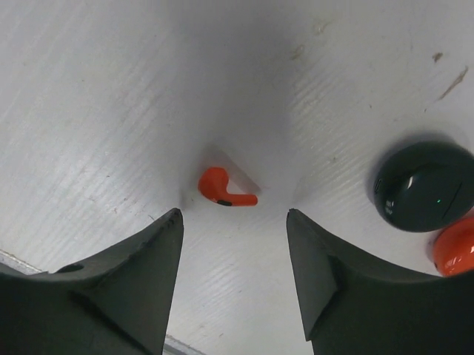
The gap between the jaw tips and the red earbud seen at <215, 179> is about 1 inch.
